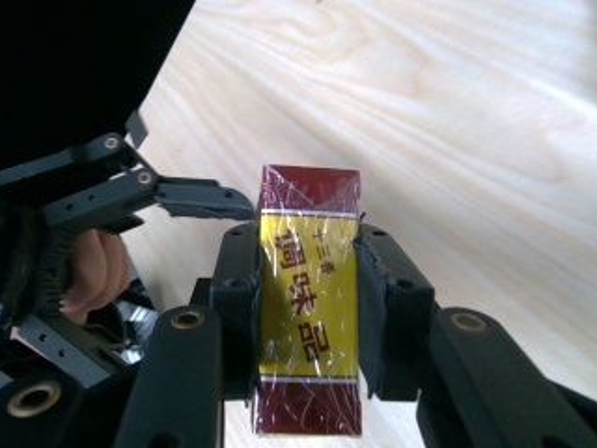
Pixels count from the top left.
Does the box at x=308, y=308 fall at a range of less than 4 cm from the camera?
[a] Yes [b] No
[b]
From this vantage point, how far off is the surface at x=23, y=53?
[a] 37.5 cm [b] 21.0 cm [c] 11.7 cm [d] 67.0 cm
[d]
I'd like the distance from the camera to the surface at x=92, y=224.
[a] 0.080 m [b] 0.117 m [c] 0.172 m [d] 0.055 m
[c]
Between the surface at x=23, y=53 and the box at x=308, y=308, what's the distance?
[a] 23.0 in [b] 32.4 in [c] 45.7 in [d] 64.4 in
[b]
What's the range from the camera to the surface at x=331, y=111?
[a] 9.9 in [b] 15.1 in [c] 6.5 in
[a]
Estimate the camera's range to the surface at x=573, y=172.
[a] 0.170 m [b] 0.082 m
[a]
